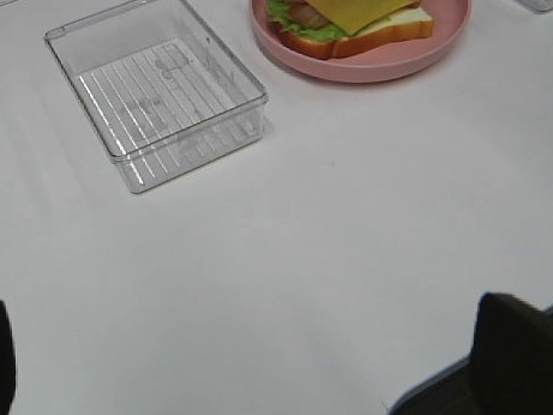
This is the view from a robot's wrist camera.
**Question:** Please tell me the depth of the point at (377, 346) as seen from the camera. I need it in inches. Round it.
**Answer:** Around 15 inches.

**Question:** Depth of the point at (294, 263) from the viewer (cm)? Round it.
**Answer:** Depth: 42 centimetres.

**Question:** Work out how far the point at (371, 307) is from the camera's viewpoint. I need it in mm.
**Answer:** The point at (371, 307) sits about 398 millimetres away.

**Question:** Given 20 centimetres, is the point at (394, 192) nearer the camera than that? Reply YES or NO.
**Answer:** NO

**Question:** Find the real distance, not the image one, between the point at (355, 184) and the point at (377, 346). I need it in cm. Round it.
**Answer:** About 13 centimetres.

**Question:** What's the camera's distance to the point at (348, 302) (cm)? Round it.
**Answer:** It's roughly 40 centimetres from the lens.

